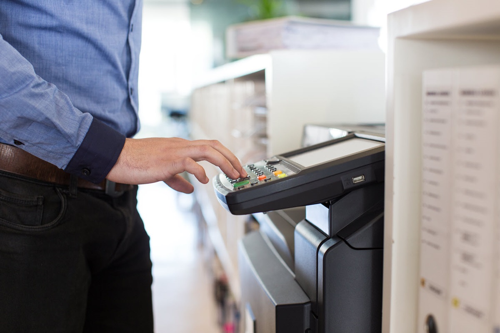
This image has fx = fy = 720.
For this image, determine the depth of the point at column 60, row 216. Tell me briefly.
122.5 centimetres from the camera.
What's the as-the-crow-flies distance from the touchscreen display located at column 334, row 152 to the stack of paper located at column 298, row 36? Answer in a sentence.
It's about 62.0 centimetres.
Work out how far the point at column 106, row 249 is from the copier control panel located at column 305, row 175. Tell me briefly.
About 47.6 centimetres apart.
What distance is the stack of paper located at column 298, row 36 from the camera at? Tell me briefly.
170.5 centimetres, roughly.
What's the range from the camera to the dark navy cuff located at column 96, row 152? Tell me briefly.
114.2 centimetres or so.
